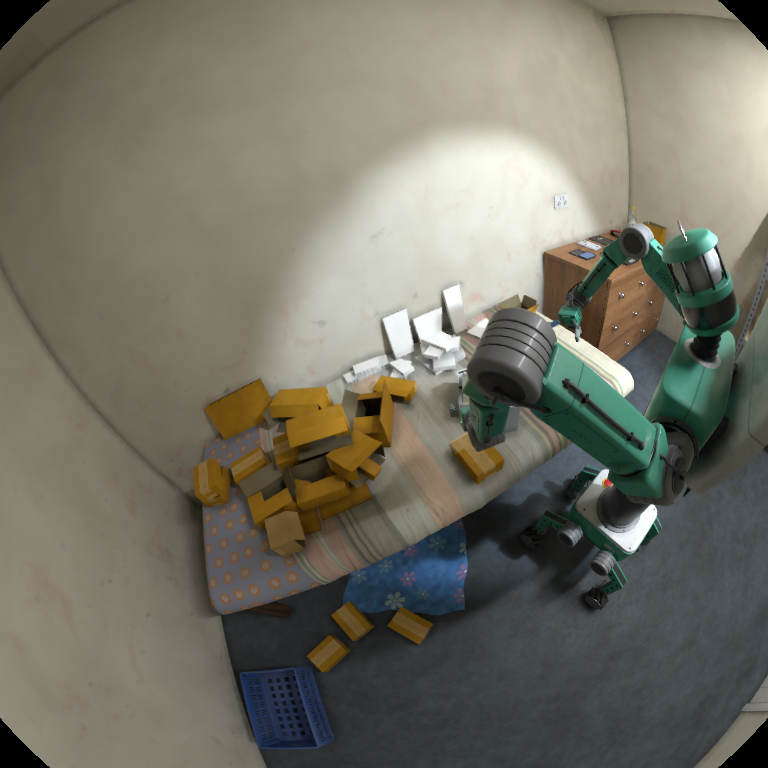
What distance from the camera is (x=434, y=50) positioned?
0.729 m

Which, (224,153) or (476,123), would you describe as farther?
(476,123)

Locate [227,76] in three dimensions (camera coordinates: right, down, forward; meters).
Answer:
(-0.550, -1.080, 0.580)

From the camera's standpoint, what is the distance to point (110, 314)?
2.878 ft

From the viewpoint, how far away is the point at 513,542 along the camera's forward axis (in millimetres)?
1220

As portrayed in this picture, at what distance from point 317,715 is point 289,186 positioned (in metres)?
2.127

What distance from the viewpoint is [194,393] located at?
1243 millimetres

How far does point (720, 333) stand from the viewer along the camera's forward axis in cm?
31.1

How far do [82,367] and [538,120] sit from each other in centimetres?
256.1

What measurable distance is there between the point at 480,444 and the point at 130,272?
1328 millimetres

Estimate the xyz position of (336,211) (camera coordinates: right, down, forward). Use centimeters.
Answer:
(-18.7, -67.9, 106.8)

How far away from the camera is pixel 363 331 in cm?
143.6

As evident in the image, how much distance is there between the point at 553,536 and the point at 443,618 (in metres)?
0.633

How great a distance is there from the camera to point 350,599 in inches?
46.98

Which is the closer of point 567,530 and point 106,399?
point 567,530

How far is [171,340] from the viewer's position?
3.505 ft

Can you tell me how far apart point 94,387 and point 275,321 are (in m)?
0.966

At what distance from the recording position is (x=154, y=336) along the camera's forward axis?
102.3 centimetres

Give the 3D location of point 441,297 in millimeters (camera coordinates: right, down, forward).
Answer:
(292, -439, 1498)

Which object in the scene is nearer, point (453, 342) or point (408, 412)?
point (408, 412)

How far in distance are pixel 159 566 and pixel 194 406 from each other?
2.692ft
